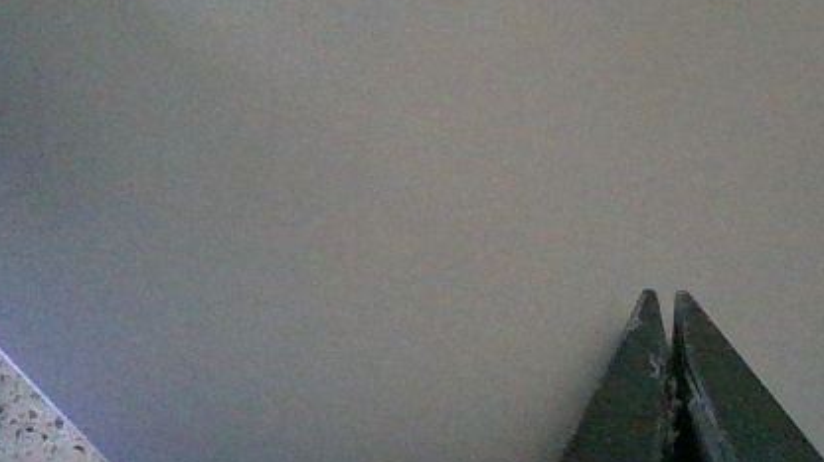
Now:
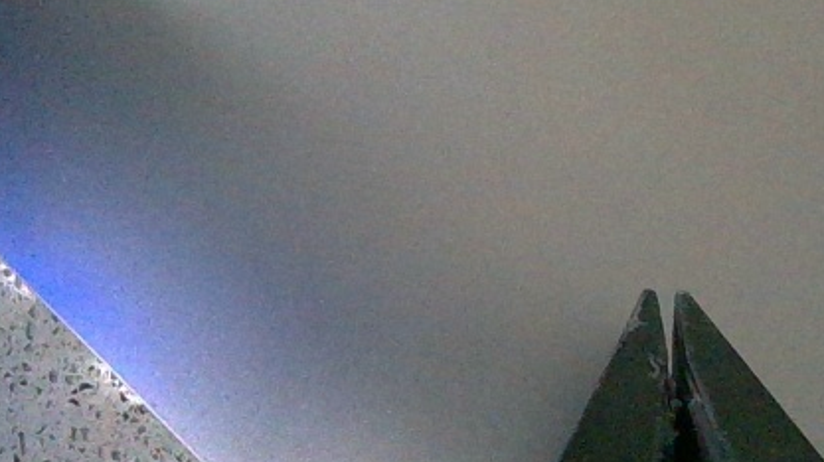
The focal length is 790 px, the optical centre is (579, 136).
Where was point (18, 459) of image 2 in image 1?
out of view
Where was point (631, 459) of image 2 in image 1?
on the gripper
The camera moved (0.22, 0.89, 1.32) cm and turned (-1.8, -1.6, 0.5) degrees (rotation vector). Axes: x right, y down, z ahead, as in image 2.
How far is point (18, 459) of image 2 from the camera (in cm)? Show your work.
Same point in image 1: out of view, so can't triangulate
Depth by eye ≈ 18.3 cm
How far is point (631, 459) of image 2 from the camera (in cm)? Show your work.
Same point in image 1: it moves with the camera, so can't triangulate
Depth by eye ≈ 7.0 cm
